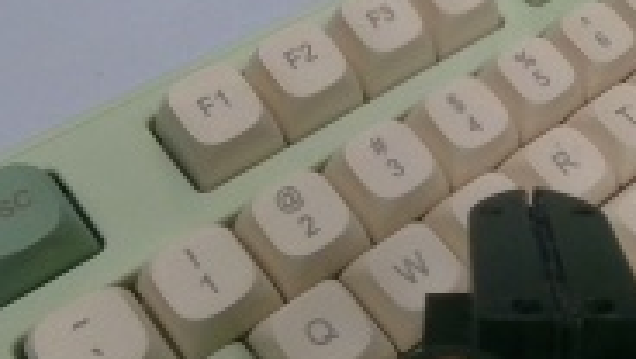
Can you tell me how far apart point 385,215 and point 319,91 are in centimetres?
2.8

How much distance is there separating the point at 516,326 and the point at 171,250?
0.068m

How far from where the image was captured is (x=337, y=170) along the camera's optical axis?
0.444 ft

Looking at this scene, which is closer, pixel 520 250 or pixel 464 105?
pixel 520 250

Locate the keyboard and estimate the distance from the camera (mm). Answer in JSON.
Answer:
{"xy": [547, 125], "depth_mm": 145}

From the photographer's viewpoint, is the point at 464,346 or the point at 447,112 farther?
the point at 447,112

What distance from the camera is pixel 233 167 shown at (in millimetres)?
140

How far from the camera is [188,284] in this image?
0.399 ft

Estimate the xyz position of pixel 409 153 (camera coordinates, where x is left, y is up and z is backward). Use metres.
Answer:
(-0.017, 0.005, -0.135)

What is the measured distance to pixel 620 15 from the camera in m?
0.160

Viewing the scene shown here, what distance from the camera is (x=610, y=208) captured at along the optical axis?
134mm

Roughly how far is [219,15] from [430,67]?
75 mm

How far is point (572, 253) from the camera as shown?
0.260 feet

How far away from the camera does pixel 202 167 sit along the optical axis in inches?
5.45

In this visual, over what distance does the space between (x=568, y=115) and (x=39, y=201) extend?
0.321 feet

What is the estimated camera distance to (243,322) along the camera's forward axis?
12.3 cm

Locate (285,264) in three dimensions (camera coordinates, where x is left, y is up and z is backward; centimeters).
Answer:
(0.5, -1.4, -12.6)

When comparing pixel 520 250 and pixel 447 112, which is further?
pixel 447 112
